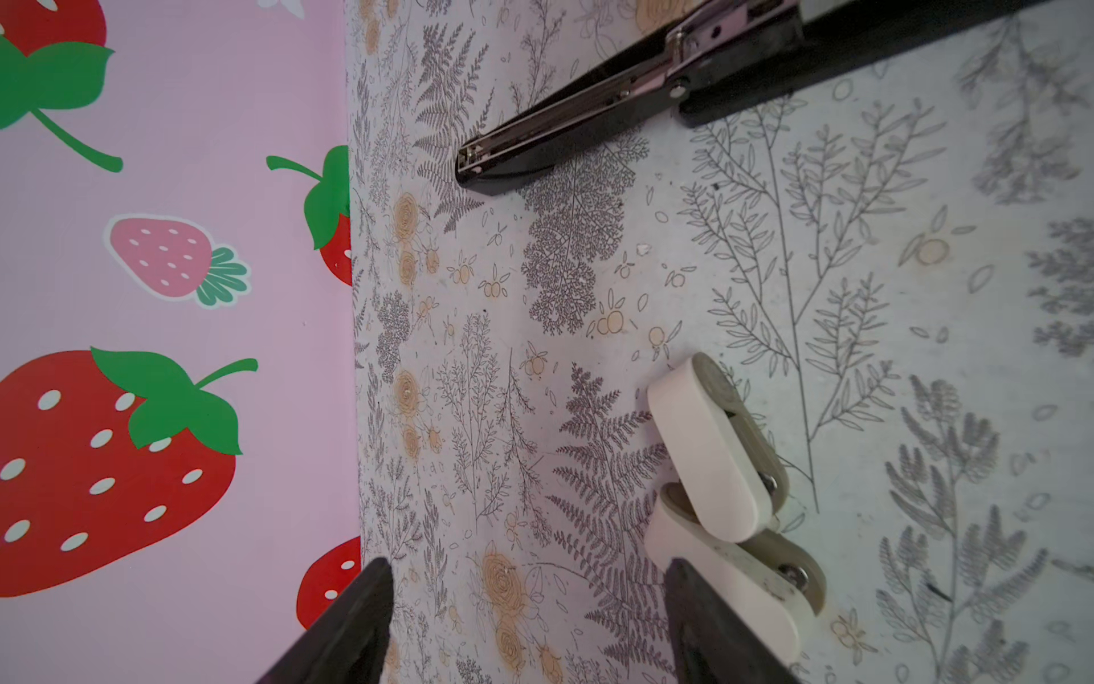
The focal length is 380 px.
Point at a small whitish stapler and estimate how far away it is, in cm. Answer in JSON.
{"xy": [712, 516], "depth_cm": 13.8}
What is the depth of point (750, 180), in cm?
15.8
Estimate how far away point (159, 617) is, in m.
0.349
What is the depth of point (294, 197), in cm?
41.1
